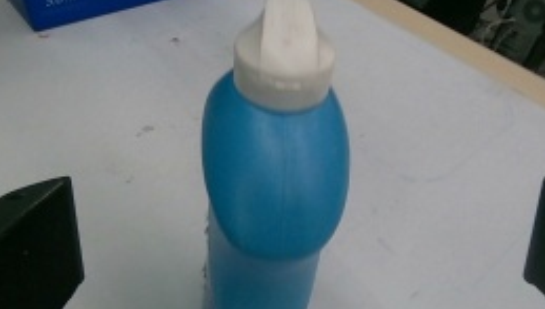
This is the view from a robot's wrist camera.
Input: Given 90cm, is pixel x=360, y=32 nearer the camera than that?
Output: Yes.
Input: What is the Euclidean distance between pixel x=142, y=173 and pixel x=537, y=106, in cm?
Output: 39.1
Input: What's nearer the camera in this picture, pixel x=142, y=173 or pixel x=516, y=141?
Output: pixel x=142, y=173
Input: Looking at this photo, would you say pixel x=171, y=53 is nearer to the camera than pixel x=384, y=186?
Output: No.
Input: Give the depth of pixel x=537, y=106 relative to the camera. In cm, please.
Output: 46.7
